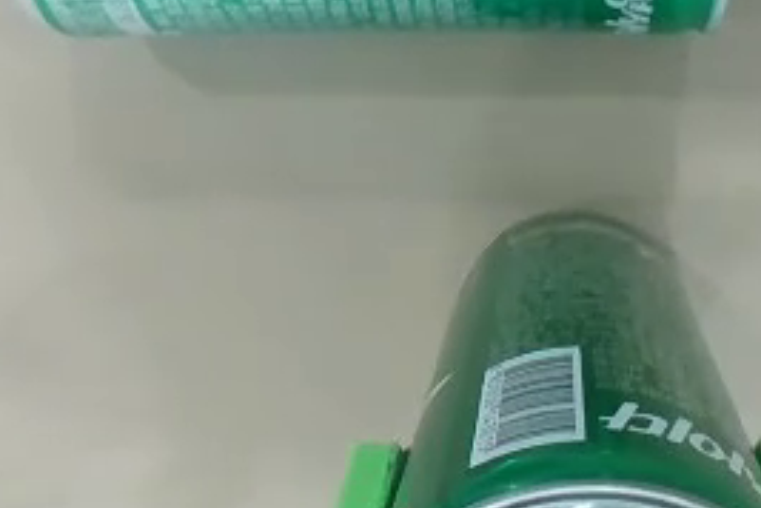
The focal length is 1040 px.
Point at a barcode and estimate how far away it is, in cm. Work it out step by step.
Location: (531, 395)
Edge pixels: (476, 415), (581, 389)
Span in pixels = √((581 − 476)² + (415 − 389)²) = 108 px
Physical span ≈ 1.3 cm
Distance from the camera = focal length × physical span ÷ span in pixels = 1040 × 1.3 ÷ 108 = 12.5 cm
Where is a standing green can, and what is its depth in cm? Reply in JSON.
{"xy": [599, 349], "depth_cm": 13.7}
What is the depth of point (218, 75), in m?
0.220
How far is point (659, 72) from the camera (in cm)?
21.6
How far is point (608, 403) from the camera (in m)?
0.119
